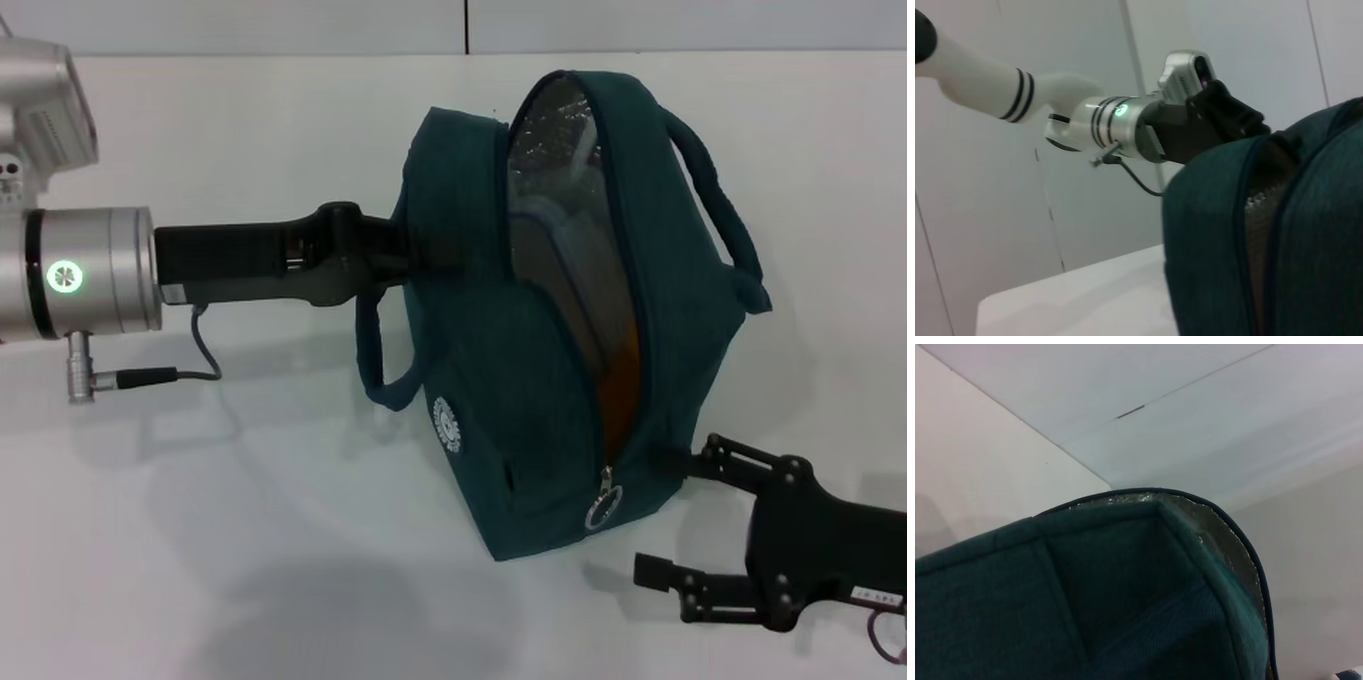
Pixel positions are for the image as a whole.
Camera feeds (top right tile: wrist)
Along the camera's viewing axis, the surface at (1101, 72) is 1.35m out.
Along the camera's viewing axis, the surface at (1087, 139) is 0.49m out.
Along the camera's viewing axis, the surface at (934, 10) is 1.29m out.
Along the camera's viewing axis, the surface at (1047, 292) is 0.65m out.
Along the camera's viewing axis, the surface at (1093, 65) is 1.34m out.
